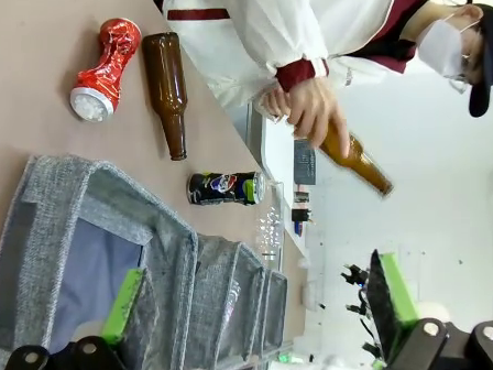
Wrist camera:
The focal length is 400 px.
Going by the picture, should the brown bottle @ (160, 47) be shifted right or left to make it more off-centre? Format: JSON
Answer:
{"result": "left"}
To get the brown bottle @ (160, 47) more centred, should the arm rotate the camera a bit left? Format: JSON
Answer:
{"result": "yes"}
